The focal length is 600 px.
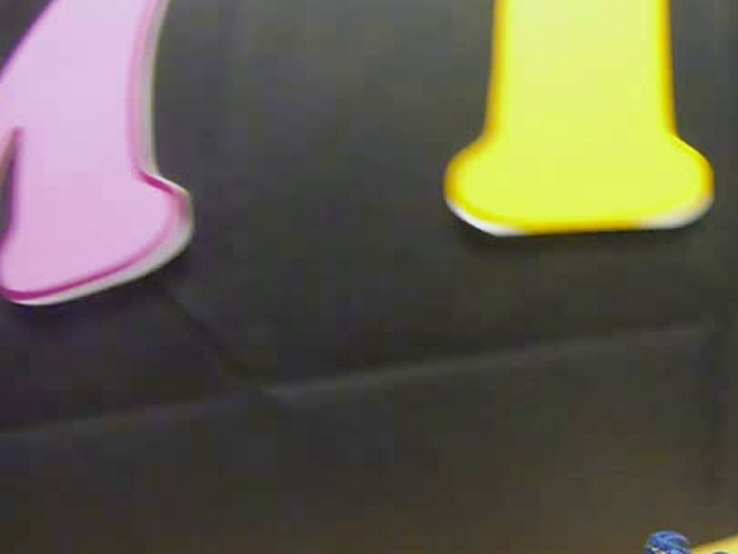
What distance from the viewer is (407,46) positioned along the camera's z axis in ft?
1.084

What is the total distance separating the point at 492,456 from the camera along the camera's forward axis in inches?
13.74

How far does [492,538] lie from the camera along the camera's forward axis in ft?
1.184

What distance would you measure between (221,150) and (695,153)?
30.3 centimetres

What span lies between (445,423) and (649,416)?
0.148 meters

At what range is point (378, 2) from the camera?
1.086 ft

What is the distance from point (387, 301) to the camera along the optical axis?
336 mm

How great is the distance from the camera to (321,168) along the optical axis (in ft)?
1.091

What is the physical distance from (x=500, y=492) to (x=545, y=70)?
31.8 centimetres

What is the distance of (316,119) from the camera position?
13.06 inches

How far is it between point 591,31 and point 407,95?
0.419ft

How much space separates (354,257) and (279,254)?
0.147 ft

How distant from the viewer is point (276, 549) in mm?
361

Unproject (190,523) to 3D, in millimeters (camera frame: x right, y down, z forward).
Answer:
(-143, 174, 358)

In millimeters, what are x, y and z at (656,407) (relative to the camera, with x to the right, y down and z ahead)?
(199, 103, 346)

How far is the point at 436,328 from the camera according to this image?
338mm

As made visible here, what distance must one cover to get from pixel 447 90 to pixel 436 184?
2.64 inches

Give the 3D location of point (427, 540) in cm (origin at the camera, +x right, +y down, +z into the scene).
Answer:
(2.8, 20.5, 36.0)
